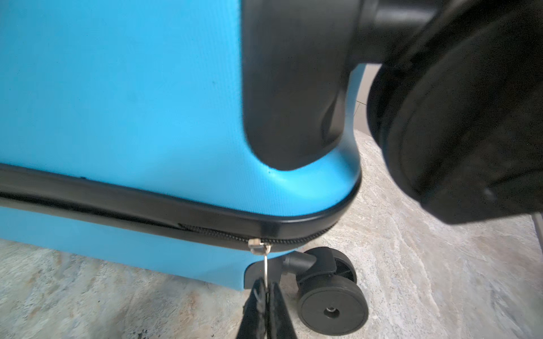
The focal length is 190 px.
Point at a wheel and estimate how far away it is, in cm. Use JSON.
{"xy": [332, 305], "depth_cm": 15.4}
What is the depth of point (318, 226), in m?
0.082
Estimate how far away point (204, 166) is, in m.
0.069
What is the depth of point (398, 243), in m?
0.273
